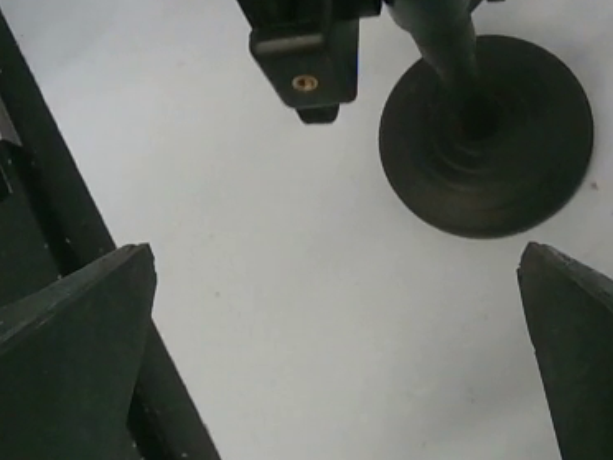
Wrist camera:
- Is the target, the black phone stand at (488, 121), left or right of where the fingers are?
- right
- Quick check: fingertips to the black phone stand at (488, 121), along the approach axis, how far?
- 160 mm
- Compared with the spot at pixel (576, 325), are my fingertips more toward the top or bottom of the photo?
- top
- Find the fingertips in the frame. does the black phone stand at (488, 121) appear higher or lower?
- higher
